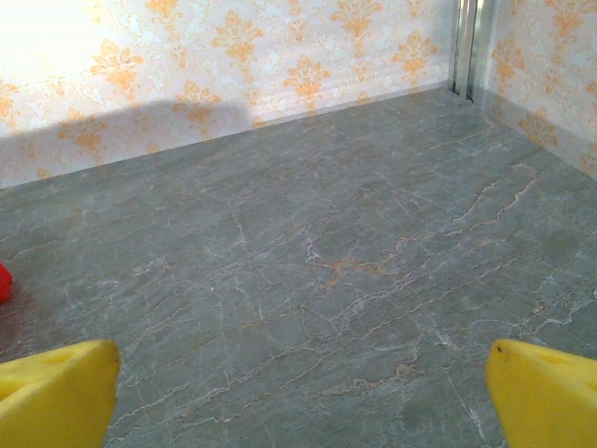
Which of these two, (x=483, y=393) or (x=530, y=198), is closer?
(x=483, y=393)

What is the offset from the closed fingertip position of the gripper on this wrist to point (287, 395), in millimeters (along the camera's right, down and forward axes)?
(-8, 53, 90)

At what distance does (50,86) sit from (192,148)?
0.171m

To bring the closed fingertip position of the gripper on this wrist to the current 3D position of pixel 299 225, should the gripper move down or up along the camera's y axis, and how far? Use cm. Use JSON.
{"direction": "up", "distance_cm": 3.2}

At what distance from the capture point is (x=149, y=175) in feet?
1.310

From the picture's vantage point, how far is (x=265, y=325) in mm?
219

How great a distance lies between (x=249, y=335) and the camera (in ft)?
0.704

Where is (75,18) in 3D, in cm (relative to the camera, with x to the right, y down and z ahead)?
(-24.0, -21.4, 38.1)

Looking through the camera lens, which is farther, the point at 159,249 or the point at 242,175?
the point at 242,175

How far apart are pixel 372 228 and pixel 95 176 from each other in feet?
1.090

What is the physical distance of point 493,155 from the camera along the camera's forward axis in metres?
0.323

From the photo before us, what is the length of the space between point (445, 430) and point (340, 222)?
0.157 meters

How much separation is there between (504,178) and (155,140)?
0.399 metres

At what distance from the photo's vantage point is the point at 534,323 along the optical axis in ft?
0.629

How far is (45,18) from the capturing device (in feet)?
1.235

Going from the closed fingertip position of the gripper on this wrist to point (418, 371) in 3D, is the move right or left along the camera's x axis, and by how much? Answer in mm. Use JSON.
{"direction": "right", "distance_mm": 58}

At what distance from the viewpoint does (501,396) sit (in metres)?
0.088

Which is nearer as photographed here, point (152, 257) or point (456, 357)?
point (456, 357)

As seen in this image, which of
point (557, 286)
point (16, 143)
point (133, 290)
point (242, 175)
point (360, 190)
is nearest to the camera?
point (557, 286)

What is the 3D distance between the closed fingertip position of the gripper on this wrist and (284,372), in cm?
11.0

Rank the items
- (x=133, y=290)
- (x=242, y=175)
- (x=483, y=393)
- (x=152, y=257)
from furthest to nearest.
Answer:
(x=242, y=175)
(x=152, y=257)
(x=133, y=290)
(x=483, y=393)

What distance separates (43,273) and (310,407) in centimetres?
24.8

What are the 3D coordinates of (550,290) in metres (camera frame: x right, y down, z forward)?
(0.141, 0.040, 0.205)

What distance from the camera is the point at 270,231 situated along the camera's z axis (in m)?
0.288

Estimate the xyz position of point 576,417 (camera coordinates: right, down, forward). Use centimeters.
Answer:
(4.9, 3.5, 6.5)

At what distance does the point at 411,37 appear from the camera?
457 mm

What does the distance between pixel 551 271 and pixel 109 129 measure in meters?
0.476
